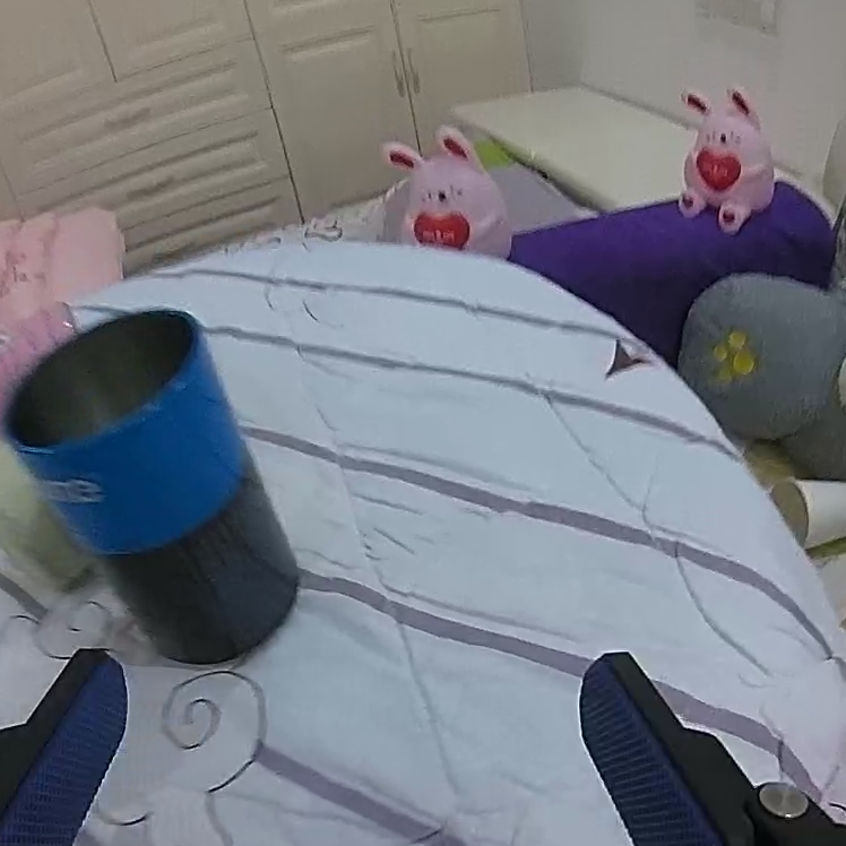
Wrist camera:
**Compared to 100 millimetres, is the black-and-blue cooling-towel can wider? Reply YES or NO.**
NO

**How long is the black-and-blue cooling-towel can, in mm?**
117 millimetres

**How far into the scene is the black-and-blue cooling-towel can, counting from the camera, in mm?**
167 millimetres

**What is the Euclidean distance between the black-and-blue cooling-towel can at x=126, y=432 and the white paper cup at x=823, y=514, in mm?**
620 millimetres

